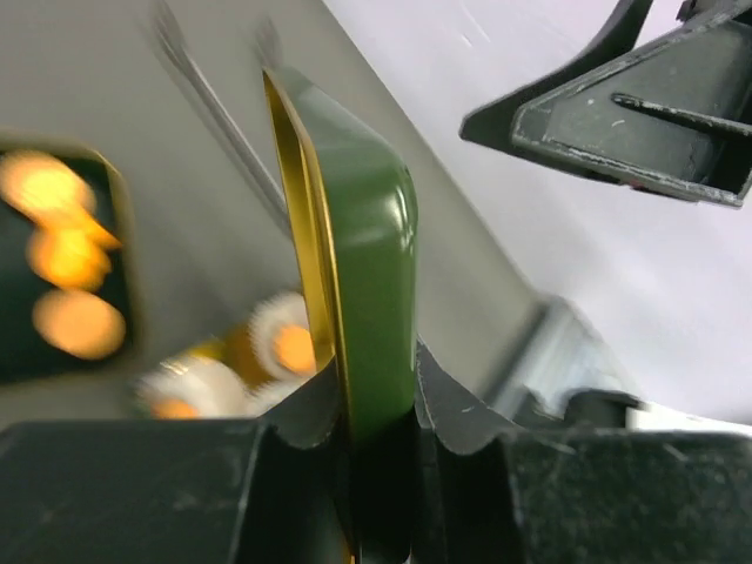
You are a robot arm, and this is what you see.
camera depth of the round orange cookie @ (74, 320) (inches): 12
